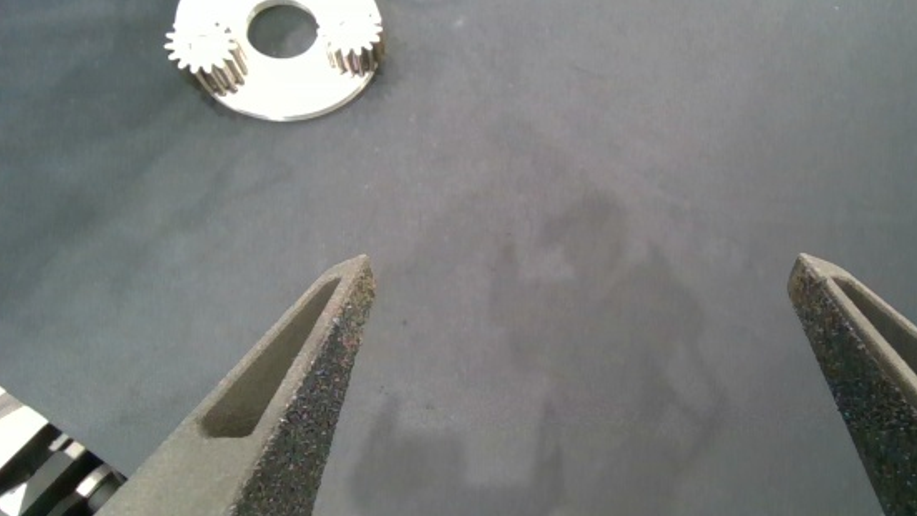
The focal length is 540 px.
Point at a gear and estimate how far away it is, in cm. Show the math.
Location: (203, 49)
Endpoints: (192, 74), (228, 30)
Apparent size = sqrt((228 - 192)^2 + (74 - 30)^2) = 57 px
Actual size ≈ 4.0 cm
Distance from the camera = focal length * actual size / apparent size = 540 * 4.0 / 57 = 37.9 cm
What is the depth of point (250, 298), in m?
0.349
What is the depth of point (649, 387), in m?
0.381
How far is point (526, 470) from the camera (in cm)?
35.6
